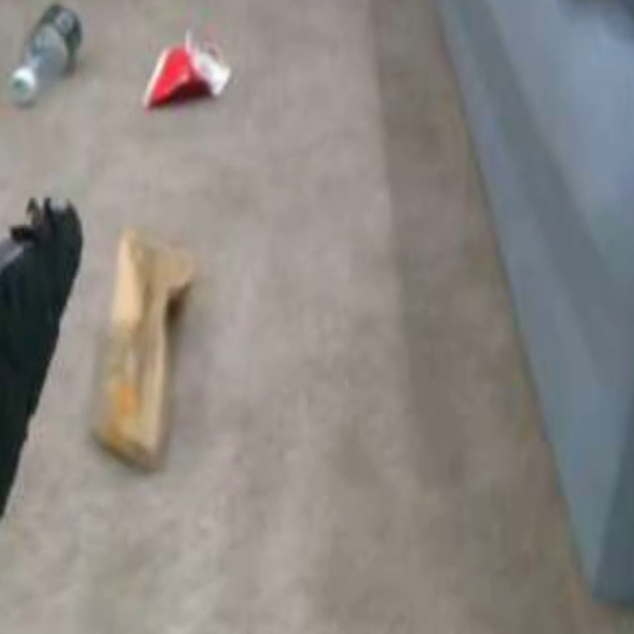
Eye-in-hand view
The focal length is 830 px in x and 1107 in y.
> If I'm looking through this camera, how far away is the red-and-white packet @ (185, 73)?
Approx. 1156 millimeters
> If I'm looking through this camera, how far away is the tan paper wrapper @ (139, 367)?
Approx. 652 millimeters
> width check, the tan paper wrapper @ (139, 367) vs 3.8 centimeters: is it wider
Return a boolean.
True
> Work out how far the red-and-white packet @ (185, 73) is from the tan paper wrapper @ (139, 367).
Approx. 567 millimeters
